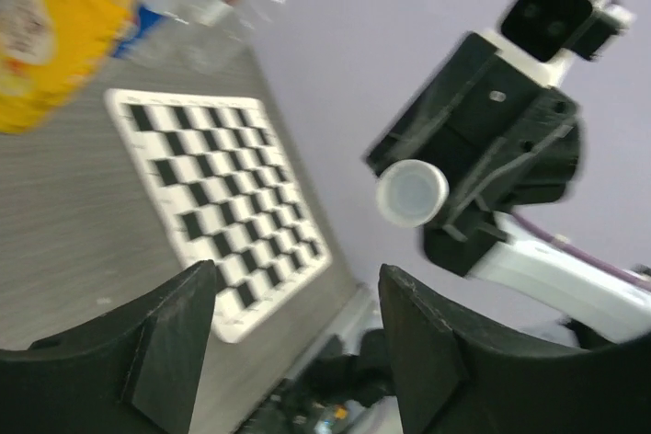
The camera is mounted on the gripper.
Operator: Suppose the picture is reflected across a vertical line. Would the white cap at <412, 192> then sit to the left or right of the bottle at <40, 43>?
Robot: left
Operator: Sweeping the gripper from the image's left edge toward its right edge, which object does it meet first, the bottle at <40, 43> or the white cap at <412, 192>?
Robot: the bottle
